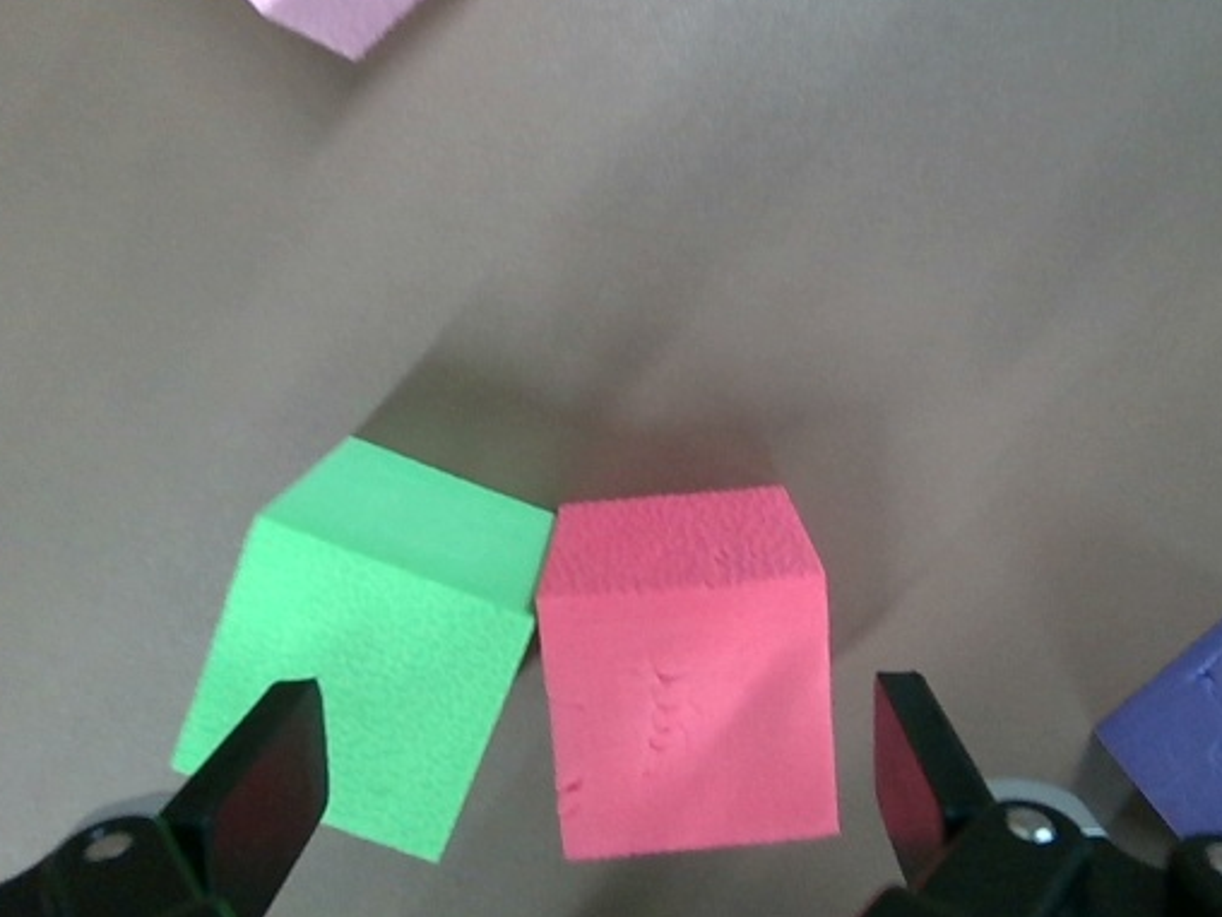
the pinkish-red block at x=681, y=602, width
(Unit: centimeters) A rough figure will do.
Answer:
About 6 centimeters.
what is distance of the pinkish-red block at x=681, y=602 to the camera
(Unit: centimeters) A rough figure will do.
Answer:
About 19 centimeters.
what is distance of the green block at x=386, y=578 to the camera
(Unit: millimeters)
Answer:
About 188 millimeters.
